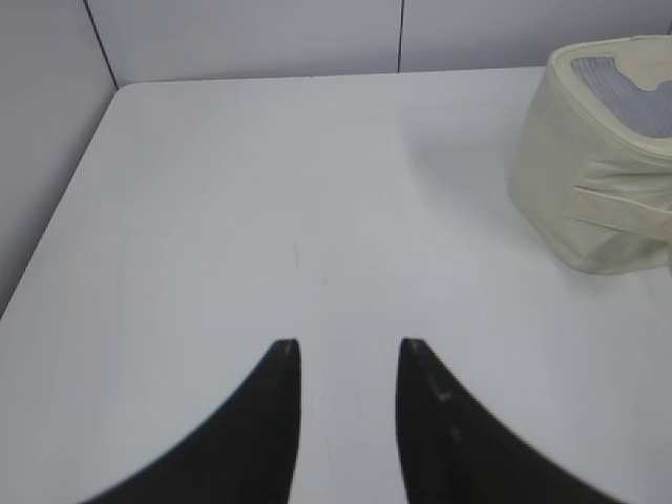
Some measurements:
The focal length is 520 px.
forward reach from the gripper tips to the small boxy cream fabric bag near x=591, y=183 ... 10.9 inches
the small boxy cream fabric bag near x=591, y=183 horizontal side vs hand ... right
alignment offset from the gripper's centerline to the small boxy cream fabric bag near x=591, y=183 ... 7.4 inches to the right, 1.2 inches down
